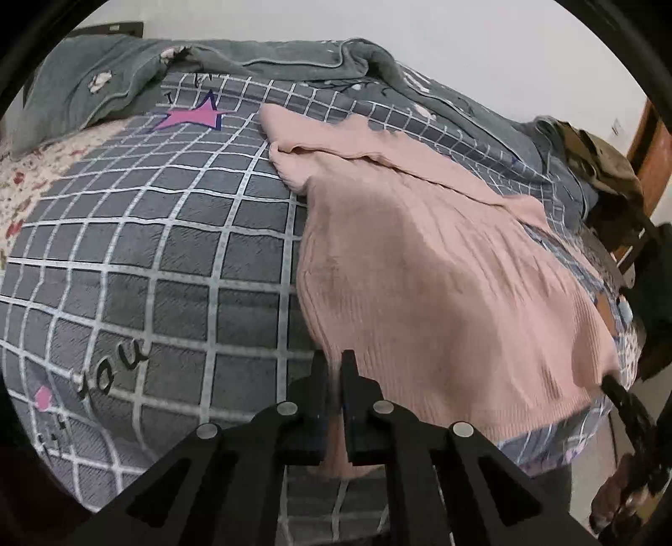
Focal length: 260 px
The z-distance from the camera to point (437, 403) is 133 millimetres.
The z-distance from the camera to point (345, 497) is 116 millimetres.
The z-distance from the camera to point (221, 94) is 337 millimetres.
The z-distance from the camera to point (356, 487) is 118 millimetres.
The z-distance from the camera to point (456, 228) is 217 millimetres.
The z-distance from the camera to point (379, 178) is 247 millimetres.
